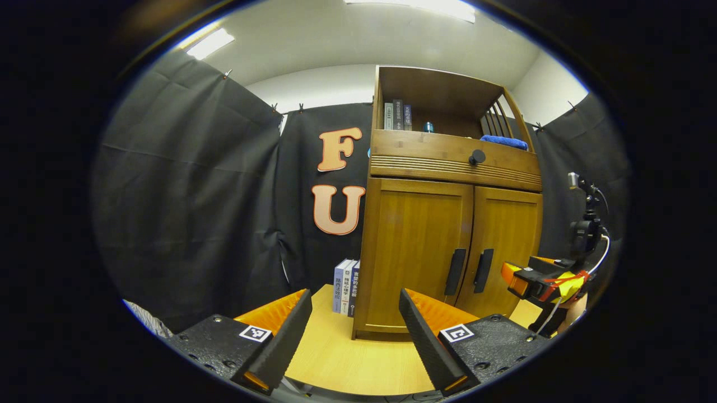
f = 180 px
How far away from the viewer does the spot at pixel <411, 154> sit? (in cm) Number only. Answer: 22.6
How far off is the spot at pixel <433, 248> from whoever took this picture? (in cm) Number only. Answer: 21.8
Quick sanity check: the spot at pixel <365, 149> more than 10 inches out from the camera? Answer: Yes
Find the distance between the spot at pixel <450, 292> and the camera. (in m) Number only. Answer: 0.201
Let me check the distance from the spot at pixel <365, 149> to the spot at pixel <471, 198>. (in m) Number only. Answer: 0.479
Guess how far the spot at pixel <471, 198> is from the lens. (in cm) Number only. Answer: 21.2
